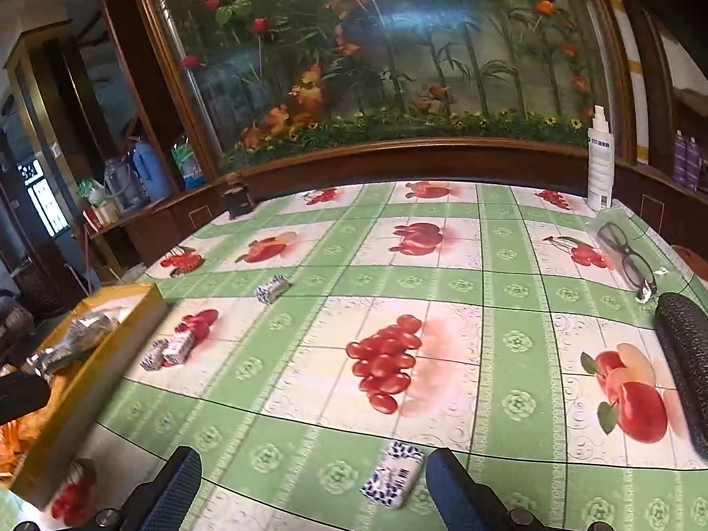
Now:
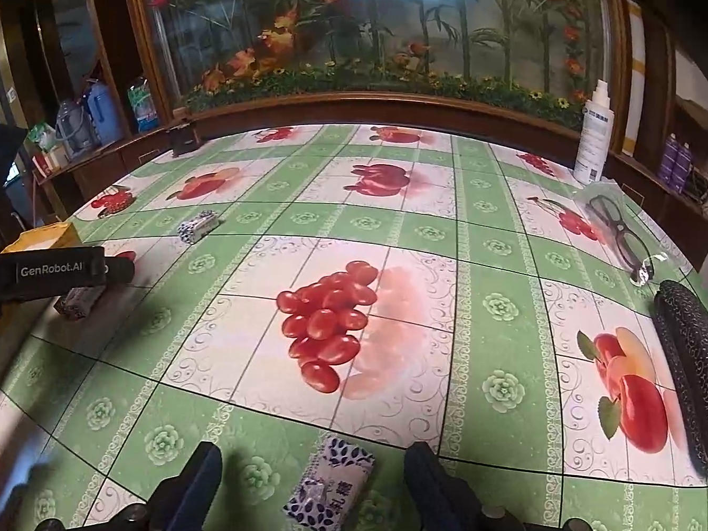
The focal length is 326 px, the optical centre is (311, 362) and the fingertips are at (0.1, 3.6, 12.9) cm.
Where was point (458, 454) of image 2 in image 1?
[484, 451]
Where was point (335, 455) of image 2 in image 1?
[397, 452]
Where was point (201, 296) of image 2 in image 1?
[285, 348]
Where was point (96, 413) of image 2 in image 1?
[204, 439]
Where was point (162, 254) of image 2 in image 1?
[243, 312]
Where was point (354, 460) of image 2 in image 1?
[409, 455]
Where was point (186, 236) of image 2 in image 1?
[264, 298]
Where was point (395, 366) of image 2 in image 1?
[437, 392]
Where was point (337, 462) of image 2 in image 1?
[398, 456]
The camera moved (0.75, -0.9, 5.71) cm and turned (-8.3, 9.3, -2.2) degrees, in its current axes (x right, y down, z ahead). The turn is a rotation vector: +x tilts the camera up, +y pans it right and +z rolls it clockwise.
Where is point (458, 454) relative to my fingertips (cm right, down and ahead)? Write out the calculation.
In image 1: (484, 451)
Lens distortion: too large to triangulate
Depth by eye ≈ 11.9 cm
Right of the camera ≈ 6.0 cm
Down from the camera ≈ 3.7 cm
Offset = (right, down, depth) − fingertips = (6.0, 3.7, 11.9) − (0.1, 3.6, 12.9) = (5.9, 0.1, -1.0) cm
Between the fingers? no
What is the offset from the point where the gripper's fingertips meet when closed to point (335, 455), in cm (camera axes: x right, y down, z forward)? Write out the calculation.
In image 1: (397, 452)
Lens distortion: too large to triangulate
Depth by eye ≈ 11.1 cm
Right of the camera = (x − centre x) × depth ÷ focal length = (335 − 311) × 11.1 ÷ 326 = 0.8 cm
Down from the camera = (y − centre y) × depth ÷ focal length = (455 − 362) × 11.1 ÷ 326 = 3.2 cm
Offset = (right, down, depth) − fingertips = (0.8, 3.2, 11.1) − (0.1, 3.6, 12.9) = (0.7, -0.4, -1.8) cm
Between the fingers? yes
